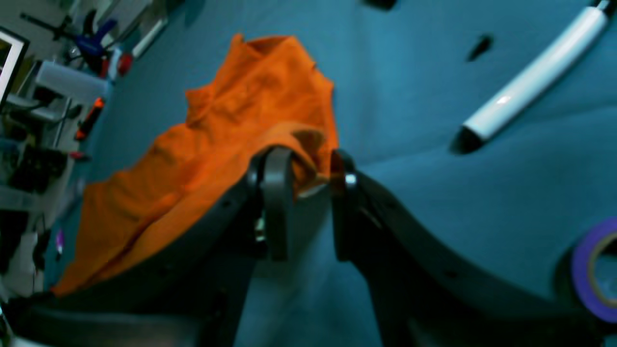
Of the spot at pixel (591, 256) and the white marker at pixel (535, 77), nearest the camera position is the spot at pixel (591, 256).
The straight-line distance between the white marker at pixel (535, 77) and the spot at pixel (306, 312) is 22.3 cm.
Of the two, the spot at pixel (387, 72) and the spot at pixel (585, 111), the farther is the spot at pixel (387, 72).
